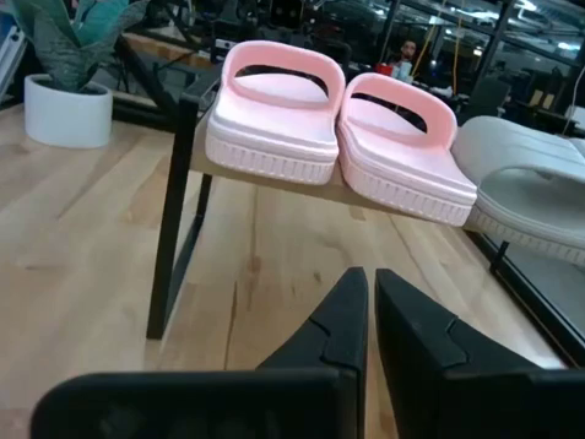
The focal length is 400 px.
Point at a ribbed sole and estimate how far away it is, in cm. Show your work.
Location: (233, 156)
Edge pixels: (206, 149), (332, 174)
Apparent size = sqrt((332 - 206)**2 + (174 - 149)**2) = 128 px
Real size ~ 6.7 cm
Distance from the camera = focal length * real size / apparent size = 400 * 6.7 / 128 = 20.9 cm
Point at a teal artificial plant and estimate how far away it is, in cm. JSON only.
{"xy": [71, 42], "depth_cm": 47.9}
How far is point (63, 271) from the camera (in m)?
0.328
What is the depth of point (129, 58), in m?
0.639
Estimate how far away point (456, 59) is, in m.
4.532
